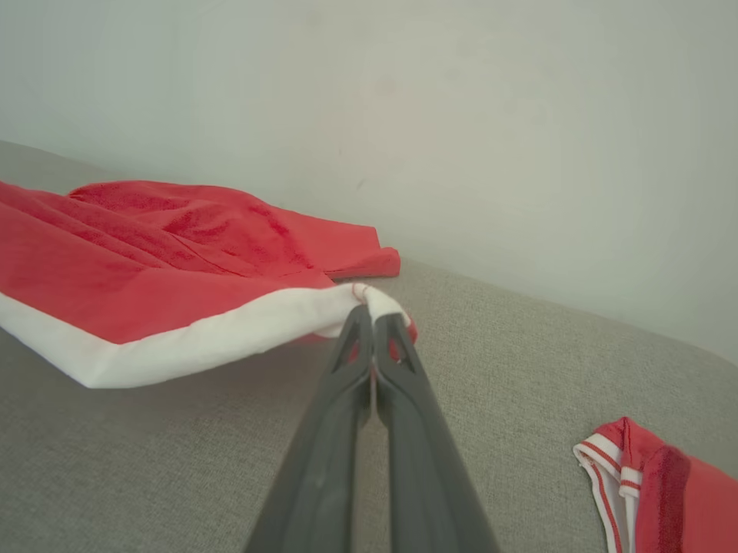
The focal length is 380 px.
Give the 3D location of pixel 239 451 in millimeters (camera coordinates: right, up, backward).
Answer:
(-73, -99, -208)

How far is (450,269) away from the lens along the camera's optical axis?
54.5cm

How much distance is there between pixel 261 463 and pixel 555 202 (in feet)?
1.402

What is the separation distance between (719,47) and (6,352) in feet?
2.059

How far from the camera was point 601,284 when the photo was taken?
0.482m

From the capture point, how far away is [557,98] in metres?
0.403

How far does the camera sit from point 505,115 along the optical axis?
0.430 m

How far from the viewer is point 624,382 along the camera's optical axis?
0.292 m

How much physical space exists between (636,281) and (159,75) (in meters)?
0.698

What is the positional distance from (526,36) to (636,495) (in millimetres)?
416

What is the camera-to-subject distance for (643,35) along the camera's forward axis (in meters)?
0.354

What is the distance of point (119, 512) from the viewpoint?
0.179 meters

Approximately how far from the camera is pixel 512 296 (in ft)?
1.220

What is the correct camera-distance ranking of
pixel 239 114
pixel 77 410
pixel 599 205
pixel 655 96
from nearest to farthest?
pixel 77 410
pixel 655 96
pixel 599 205
pixel 239 114

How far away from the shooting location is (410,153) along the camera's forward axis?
0.486 m

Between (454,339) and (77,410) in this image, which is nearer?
(77,410)

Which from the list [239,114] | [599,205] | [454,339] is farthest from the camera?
[239,114]

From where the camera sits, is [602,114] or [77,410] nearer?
[77,410]

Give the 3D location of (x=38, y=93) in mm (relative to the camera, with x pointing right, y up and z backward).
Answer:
(-533, 296, -634)

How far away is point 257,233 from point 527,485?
0.308m

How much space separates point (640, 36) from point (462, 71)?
17.2 cm

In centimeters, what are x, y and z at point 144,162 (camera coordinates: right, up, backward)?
(-36.0, 18.3, -63.2)

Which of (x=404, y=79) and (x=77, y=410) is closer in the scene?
(x=77, y=410)
